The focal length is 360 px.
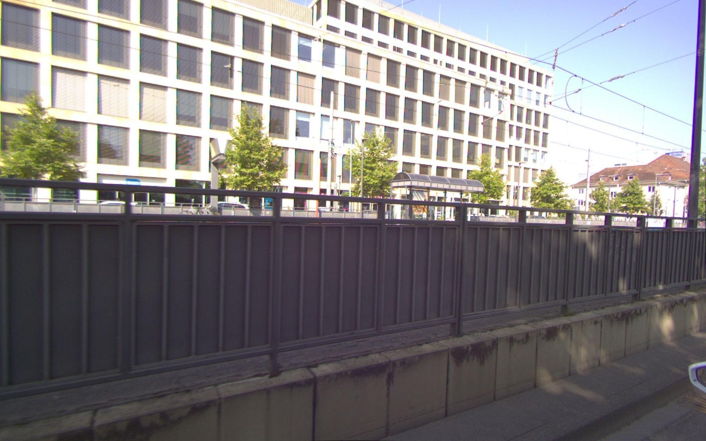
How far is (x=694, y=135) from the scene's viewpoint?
17.2 feet

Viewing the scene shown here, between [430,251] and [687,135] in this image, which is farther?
[687,135]

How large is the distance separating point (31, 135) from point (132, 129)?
28.9ft

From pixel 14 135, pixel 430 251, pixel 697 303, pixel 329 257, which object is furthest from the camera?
pixel 14 135

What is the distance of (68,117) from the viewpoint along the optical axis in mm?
27526

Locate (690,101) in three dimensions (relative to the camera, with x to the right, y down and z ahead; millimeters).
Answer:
(4879, -1698, 5271)

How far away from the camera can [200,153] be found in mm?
32094

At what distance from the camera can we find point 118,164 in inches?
1143

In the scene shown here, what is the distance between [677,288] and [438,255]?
161 inches

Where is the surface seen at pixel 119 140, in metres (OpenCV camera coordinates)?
(-19.05, -6.41, 29.22)

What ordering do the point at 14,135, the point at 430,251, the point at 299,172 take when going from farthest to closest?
the point at 299,172 → the point at 14,135 → the point at 430,251

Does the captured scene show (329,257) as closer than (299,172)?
Yes

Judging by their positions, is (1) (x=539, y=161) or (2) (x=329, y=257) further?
(1) (x=539, y=161)

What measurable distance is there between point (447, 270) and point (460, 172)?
48.3 m

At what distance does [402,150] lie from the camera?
144 ft

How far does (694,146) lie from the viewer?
17.4ft

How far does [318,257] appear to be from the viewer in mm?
2131

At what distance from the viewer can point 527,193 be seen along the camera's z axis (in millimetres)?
43010

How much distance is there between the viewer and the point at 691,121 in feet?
17.2

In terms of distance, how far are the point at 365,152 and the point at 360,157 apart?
66cm

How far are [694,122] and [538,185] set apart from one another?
45.5 meters

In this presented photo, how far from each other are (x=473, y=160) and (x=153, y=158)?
33.0 meters

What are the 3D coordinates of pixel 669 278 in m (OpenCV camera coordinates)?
(3.95, 0.67, 4.56)
